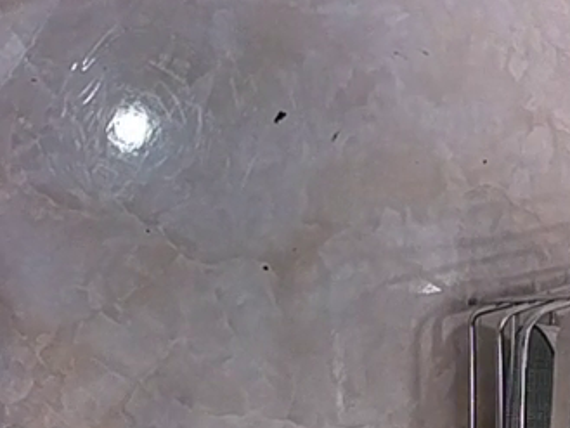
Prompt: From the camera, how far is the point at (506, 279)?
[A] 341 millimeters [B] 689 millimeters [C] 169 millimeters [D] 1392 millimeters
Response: [A]

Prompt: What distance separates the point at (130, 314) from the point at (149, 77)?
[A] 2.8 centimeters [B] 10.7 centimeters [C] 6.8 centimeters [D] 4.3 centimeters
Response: [B]

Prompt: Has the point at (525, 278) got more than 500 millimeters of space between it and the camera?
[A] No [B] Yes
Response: [A]

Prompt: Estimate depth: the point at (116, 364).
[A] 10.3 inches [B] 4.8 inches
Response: [A]

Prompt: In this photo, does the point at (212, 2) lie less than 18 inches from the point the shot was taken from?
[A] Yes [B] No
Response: [A]

